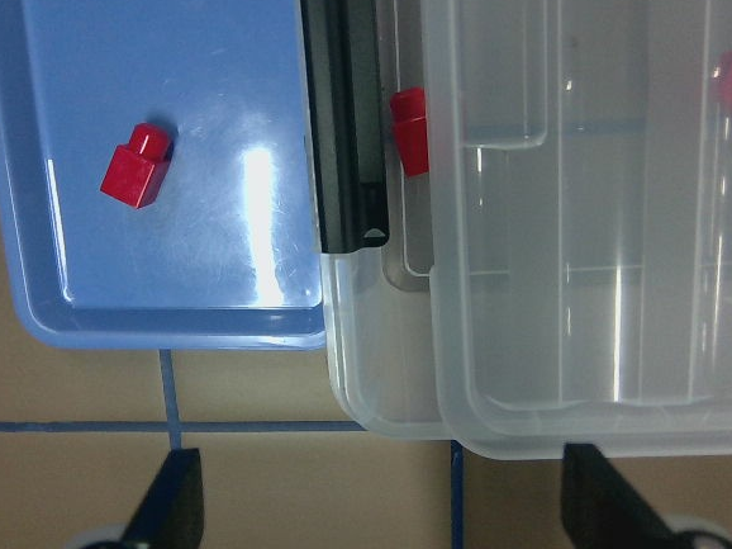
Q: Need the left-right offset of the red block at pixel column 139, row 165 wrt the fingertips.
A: Left by 15.2 centimeters
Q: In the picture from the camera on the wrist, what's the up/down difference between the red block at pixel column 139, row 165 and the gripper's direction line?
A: Up by 8.6 centimeters
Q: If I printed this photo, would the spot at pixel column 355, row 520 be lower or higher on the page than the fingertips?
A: Lower
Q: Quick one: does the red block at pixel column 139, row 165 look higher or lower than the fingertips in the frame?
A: Higher
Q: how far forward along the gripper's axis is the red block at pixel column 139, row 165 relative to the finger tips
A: 27.0 centimeters
